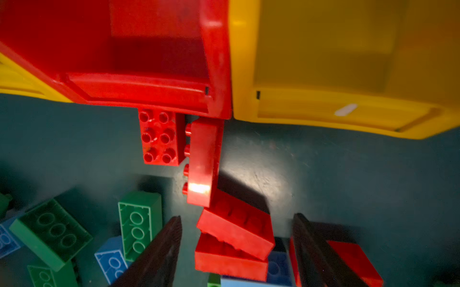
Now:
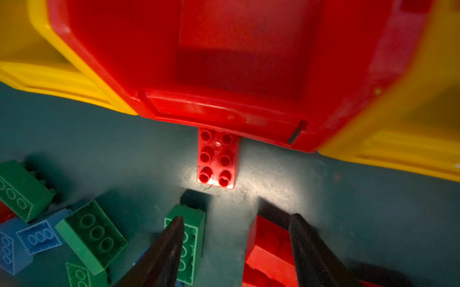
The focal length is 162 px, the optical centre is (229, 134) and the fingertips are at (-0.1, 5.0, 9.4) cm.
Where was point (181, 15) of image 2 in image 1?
[112, 7]
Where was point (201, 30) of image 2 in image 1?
[132, 20]
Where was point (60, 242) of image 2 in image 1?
[19, 245]
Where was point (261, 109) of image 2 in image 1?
[172, 81]
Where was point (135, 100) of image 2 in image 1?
[58, 83]
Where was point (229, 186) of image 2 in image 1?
[173, 163]
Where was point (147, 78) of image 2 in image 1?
[72, 65]
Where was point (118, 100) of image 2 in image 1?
[45, 86]
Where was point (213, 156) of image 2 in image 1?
[154, 136]
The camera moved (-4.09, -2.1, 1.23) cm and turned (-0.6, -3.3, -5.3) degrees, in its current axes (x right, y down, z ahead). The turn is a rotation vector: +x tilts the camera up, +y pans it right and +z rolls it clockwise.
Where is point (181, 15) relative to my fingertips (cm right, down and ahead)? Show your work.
In image 1: (112, 7)
Lens distortion: small
Corrected for the turn = (112, 7) rotated by (0.6, 3.3, 5.3) degrees = (136, -1)
Disparity in x = 136 - 181 = -45 px
Pixels from centre = 136 - 229 = -93 px
Depth = (focal length * move right - pixels from centre * move ahead) / disparity = (162 * (-4.09) - (-93) * 1.23) / (-45) = (-662.58 - (-114.39)) / (-45) = -548.19 / (-45) = 12.2 cm
Right of the camera ~ -3.7 cm
Down from the camera ~ -8.4 cm
Offset = (right, down, depth) - fingertips = (-3.7, -8.4, 12.2) - (-0.1, 5.0, 9.4) = (-3.6, -13.4, 2.8) cm
Is that point where the fingertips would close? no
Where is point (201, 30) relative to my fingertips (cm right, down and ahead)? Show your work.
In image 1: (132, 20)
Lens distortion: small
Corrected for the turn = (132, 20) rotated by (0.6, 3.3, 5.3) degrees = (154, 13)
Disparity in x = 154 - 201 = -47 px
Pixels from centre = 154 - 229 = -75 px
Depth = (focal length * move right - pixels from centre * move ahead) / disparity = (162 * (-4.09) - (-75) * 1.23) / (-47) = (-662.58 - (-92.25)) / (-47) = -570.33 / (-47) = 12.1 cm
Right of the camera ~ -2.1 cm
Down from the camera ~ -7.3 cm
Offset = (right, down, depth) - fingertips = (-2.1, -7.3, 12.1) - (-0.1, 5.0, 9.4) = (-2.0, -12.3, 2.7) cm
Is that point where the fingertips would close? no
